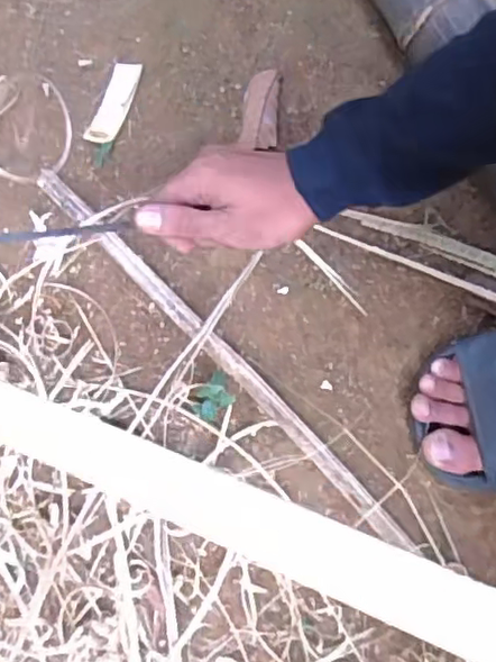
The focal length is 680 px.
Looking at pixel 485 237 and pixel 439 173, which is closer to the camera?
pixel 439 173

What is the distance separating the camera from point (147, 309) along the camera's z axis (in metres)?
0.59

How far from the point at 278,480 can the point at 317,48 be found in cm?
41.8

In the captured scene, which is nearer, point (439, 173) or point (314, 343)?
point (439, 173)

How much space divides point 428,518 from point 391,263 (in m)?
0.21

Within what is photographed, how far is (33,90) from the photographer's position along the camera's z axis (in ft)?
2.04

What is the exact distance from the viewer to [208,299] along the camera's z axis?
58.8 cm

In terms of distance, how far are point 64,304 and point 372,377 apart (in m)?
0.27

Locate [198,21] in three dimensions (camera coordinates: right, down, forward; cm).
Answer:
(-5.1, -31.9, 65.9)

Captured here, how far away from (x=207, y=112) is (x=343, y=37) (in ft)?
0.55

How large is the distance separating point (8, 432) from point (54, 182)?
0.26 m

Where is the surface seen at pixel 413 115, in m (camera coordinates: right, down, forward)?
(0.099, -0.131, 0.402)

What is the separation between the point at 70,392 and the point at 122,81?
0.984 feet

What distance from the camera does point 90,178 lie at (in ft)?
2.01

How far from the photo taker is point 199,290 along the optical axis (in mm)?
589

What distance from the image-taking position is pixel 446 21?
59.8cm

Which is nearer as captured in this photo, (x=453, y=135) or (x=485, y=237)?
(x=453, y=135)

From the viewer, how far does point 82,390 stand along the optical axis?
0.56 metres

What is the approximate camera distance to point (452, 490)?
1.878ft

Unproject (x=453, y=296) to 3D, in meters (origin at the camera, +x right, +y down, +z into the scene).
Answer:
(0.181, -0.035, 0.619)

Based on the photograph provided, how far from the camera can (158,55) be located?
642mm
